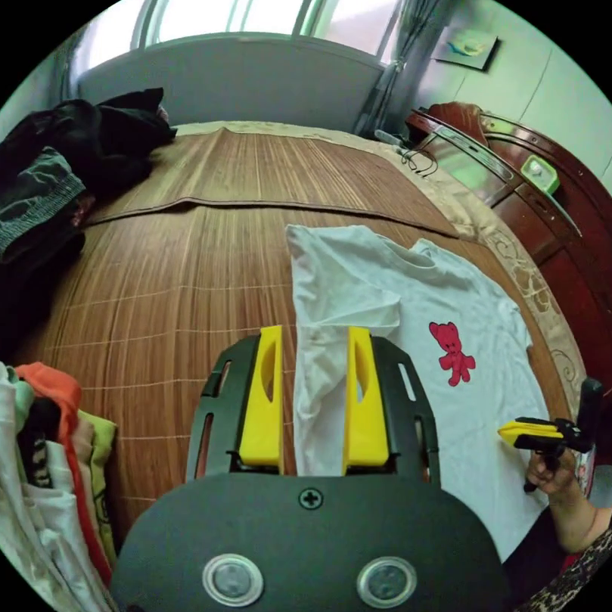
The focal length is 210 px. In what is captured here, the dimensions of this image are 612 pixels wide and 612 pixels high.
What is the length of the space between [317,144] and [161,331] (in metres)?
1.04

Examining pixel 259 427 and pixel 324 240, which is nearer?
pixel 259 427

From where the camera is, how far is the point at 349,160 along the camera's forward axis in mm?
785

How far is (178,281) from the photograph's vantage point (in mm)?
286

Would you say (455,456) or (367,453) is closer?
(367,453)

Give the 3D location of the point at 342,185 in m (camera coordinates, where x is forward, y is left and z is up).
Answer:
(0.579, -0.104, 0.360)

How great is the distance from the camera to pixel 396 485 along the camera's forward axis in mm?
41

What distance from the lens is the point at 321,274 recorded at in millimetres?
344

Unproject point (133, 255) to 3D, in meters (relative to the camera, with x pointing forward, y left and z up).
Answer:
(0.297, 0.299, 0.097)

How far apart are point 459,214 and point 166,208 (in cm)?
107.2

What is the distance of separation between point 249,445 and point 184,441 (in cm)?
18.8

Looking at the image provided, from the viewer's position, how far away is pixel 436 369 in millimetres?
293

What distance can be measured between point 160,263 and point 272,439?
0.35 m

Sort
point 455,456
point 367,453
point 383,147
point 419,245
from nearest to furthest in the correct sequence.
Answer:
point 367,453, point 455,456, point 419,245, point 383,147

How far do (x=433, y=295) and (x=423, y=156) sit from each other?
1344 mm

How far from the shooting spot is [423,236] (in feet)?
1.76

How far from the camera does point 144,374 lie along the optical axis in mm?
204

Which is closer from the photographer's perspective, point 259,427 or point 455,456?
point 259,427

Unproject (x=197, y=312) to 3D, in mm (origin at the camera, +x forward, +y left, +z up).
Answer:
(266, 146, -6)

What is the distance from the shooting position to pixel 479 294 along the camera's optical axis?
456mm

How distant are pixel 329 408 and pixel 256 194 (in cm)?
46.3

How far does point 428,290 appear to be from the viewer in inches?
15.46

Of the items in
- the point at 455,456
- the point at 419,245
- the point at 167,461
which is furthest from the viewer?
the point at 419,245
